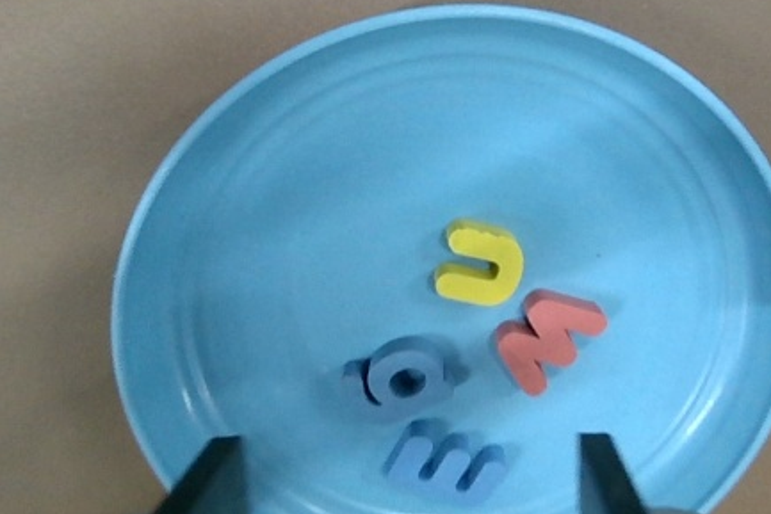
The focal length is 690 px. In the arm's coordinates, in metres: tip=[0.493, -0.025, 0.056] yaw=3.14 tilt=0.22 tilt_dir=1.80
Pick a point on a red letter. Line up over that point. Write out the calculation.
Red letter: pixel (545, 338)
Where the gripper would land: (411, 339)
Offset right in the picture: about 0.042 m
Offset up in the picture: about -0.002 m
Picture right, in the arm's axes = (cos(yaw), sin(yaw)) = (cos(3.14), sin(3.14)) = (-1.000, 0.002)
Picture up, in the arm's axes = (-sin(yaw), cos(yaw)) = (-0.002, -1.000)
Move = offset right * picture right + offset up * picture up = 0.042 * (-1.000, 0.002) + (-0.002) * (-0.002, -1.000) = (-0.042, 0.002) m
Target = tip + move = (0.493, -0.025) + (-0.042, 0.002) = (0.451, -0.023) m
Distance to move = sqrt((-0.042)^2 + 0.002^2) = 0.042 m
Already lined up (within 0.02 m)? 0.042 >= 0.02, so no
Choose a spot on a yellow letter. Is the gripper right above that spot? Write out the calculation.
Yellow letter: pixel (508, 264)
Where the gripper would land: (411, 339)
Offset right in the picture: about 0.030 m
Offset up in the picture: about 0.025 m
Picture right, in the arm's axes = (cos(yaw), sin(yaw)) = (cos(3.14), sin(3.14)) = (-1.000, 0.002)
Picture up, in the arm's axes = (-sin(yaw), cos(yaw)) = (-0.002, -1.000)
Move = offset right * picture right + offset up * picture up = 0.030 * (-1.000, 0.002) + 0.025 * (-0.002, -1.000) = (-0.030, -0.025) m
Target = tip + move = (0.493, -0.025) + (-0.030, -0.025) = (0.463, -0.050) m
Distance to move = sqrt((-0.030)^2 + (-0.025)^2) = 0.039 m
Lined up (within 0.02 m)? 0.039 >= 0.02, so no
